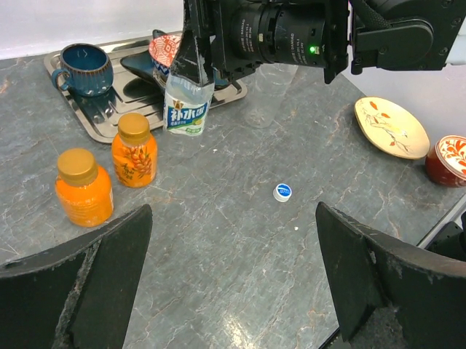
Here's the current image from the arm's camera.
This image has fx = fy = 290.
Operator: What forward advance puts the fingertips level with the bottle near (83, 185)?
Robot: The bottle near (83, 185) is 12.1cm ahead.
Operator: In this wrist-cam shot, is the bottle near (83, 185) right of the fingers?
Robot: no
